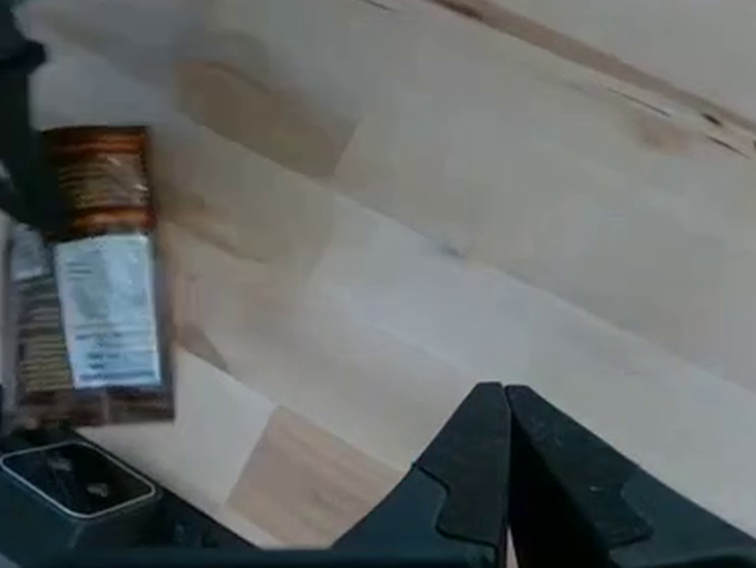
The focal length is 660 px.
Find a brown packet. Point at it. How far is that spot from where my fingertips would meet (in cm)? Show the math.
Where the fingertips would meet: at (506, 412), depth ≈ 10.9 cm
Brown packet: at (88, 315), depth ≈ 26.8 cm
Ahead = object depth - fingertip depth = 26.8 - 10.9 = 15.9 cm
Right of the fingertips ≈ -15.6 cm
Down from the fingertips ≈ -1.2 cm
Total distance = sqrt(ahead^2 + right^2 + down^2) = sqrt(15.9^2 + (-15.6)^2 + (-1.2)^2) = 22.3 cm
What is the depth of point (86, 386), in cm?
26.8
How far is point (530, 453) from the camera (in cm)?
8.1
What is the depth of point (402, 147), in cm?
27.1
